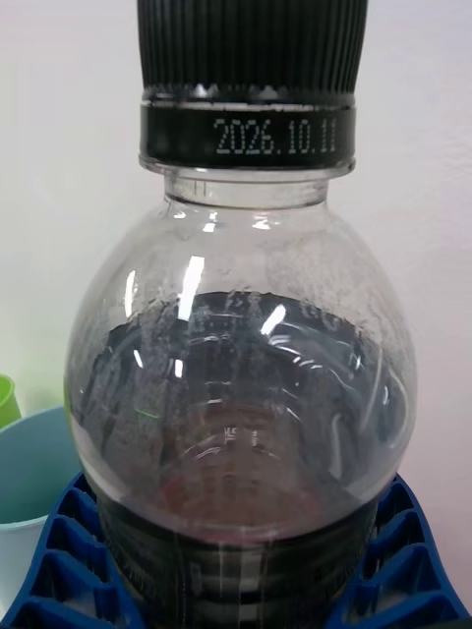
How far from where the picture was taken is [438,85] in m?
0.215

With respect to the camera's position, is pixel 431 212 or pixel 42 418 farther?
pixel 42 418

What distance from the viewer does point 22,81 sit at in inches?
13.67

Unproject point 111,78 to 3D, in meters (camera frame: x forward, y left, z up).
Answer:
(0.299, 0.094, 0.188)

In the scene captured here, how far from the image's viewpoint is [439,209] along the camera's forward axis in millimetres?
233

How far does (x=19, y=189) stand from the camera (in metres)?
0.399

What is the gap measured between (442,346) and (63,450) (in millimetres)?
382

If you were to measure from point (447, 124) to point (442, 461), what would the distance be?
8.67 inches

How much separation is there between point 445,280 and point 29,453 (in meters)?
0.409

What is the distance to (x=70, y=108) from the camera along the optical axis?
12.96 inches

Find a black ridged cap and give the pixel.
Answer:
[253, 44]

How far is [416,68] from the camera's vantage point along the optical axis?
21.7 cm

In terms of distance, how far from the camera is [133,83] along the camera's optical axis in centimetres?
29.1

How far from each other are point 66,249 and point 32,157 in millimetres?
92

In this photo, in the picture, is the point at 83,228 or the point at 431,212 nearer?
the point at 431,212

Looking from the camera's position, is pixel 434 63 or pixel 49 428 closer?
pixel 434 63

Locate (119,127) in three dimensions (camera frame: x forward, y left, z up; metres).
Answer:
(0.310, 0.091, 0.154)

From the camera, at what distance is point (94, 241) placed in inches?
14.39
